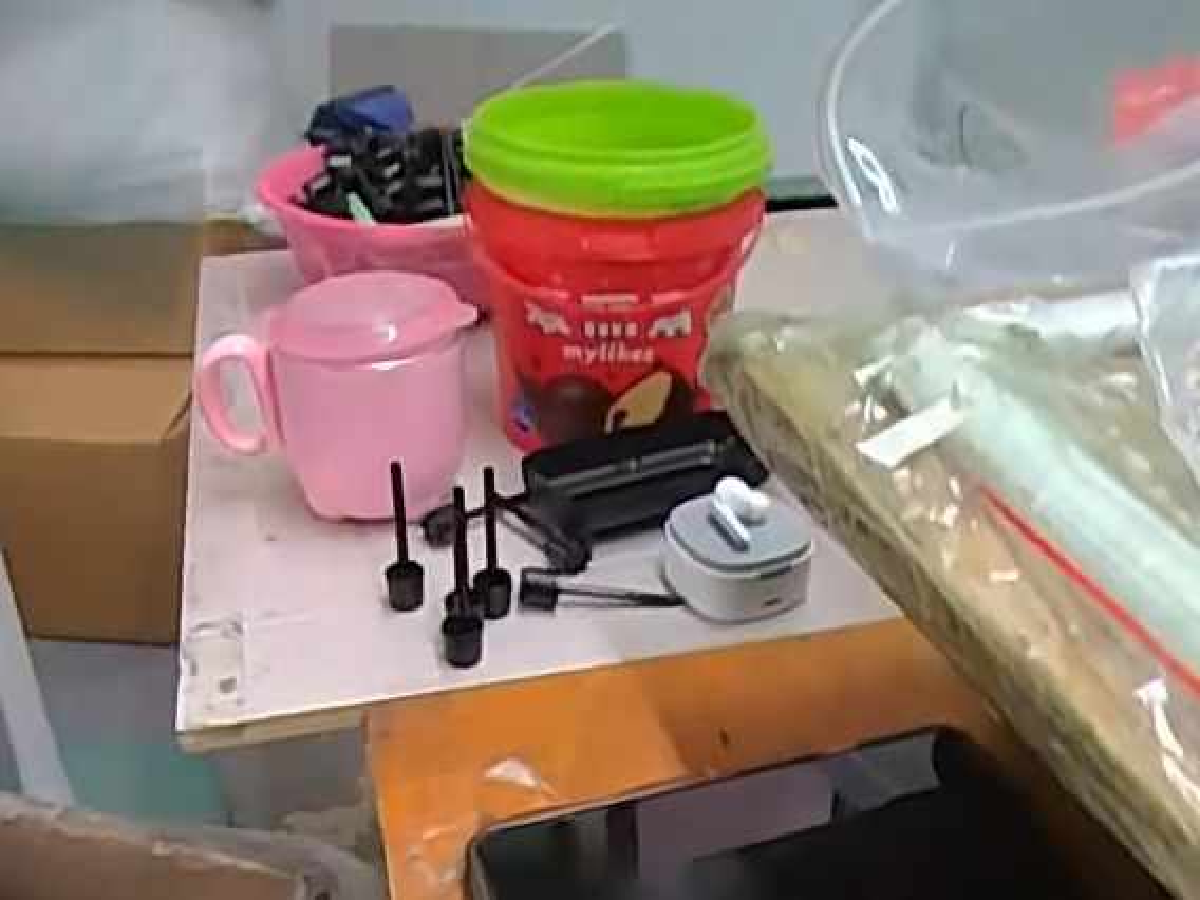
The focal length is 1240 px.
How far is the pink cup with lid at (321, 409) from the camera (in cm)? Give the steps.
Edges: (195, 396), (463, 396)
Real size ≈ 11.5 cm
Size in the image = 463 - 195 = 268 px
Distance = focal length · real size / size in the image = 1240 · 11.5 / 268 = 53.2 cm
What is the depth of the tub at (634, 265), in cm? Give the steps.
Edges: (615, 79), (615, 430)
Real size ≈ 16.7 cm
Size in the image = 430 - 79 = 351 px
Distance = focal length · real size / size in the image = 1240 · 16.7 / 351 = 59.0 cm
